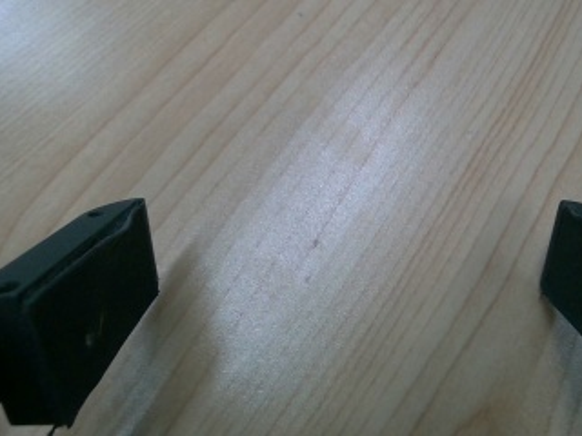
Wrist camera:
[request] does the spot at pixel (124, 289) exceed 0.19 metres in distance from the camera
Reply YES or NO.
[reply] NO.
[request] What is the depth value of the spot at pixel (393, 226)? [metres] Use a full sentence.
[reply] In this image, the depth of the spot at pixel (393, 226) is roughly 0.105 metres.
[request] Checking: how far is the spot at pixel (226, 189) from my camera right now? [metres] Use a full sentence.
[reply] The picture puts the spot at pixel (226, 189) at a depth of 0.115 metres.
